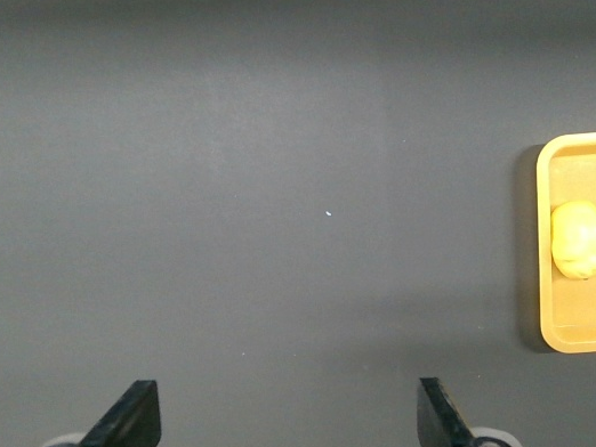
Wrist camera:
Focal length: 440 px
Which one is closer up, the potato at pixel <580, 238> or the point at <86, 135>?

The potato at pixel <580, 238>.

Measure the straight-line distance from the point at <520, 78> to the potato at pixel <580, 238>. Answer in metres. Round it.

Approx. 0.21 meters.

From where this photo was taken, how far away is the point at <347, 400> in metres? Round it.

Approx. 0.57 meters.

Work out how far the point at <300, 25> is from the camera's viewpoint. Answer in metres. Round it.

Approx. 0.55 meters.

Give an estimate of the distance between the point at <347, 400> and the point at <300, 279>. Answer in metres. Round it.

Approx. 0.17 meters.

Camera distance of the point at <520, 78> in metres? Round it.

Approx. 0.53 meters.

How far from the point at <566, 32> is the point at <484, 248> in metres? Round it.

Approx. 0.28 meters.

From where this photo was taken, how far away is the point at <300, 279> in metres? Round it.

Approx. 0.57 meters.

